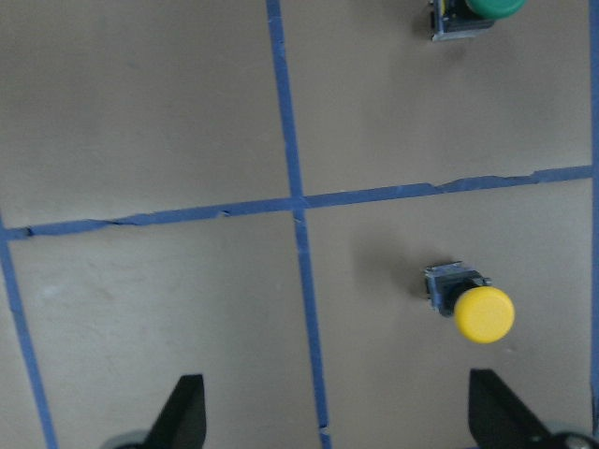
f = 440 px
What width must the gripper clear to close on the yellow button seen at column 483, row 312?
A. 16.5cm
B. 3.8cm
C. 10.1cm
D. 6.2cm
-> B.
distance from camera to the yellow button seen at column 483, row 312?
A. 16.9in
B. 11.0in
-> B.
